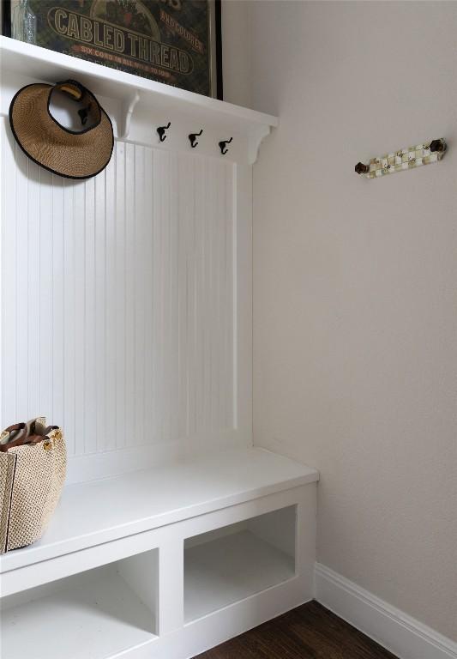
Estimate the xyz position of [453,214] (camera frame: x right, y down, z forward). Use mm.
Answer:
(652, -331, 1413)

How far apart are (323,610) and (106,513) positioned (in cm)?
93

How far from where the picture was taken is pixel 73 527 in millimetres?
1394

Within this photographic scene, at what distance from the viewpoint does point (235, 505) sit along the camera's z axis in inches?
65.4

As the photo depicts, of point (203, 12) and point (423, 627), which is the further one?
point (203, 12)

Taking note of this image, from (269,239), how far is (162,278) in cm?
50

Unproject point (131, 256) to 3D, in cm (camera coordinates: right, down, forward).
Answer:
(-37, -28, 186)

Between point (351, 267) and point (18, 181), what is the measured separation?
3.82 feet

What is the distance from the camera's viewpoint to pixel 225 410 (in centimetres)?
214

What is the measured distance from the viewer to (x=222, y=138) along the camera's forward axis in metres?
2.07

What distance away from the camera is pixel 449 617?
1446 mm

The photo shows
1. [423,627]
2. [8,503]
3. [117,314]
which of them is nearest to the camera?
[8,503]

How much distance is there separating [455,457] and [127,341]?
118 cm

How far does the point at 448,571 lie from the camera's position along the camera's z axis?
4.76ft

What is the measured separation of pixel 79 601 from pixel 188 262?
1307 mm

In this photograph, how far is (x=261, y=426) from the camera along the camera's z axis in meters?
2.16

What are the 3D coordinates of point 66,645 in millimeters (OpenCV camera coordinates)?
(-488, 952, 1473)

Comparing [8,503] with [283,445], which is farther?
[283,445]

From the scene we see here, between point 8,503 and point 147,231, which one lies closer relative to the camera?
point 8,503

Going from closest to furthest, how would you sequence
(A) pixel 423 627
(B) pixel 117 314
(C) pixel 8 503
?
(C) pixel 8 503, (A) pixel 423 627, (B) pixel 117 314

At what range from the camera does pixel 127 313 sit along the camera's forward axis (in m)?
1.85

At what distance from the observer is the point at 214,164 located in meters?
2.07

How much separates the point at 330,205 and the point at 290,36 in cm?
76
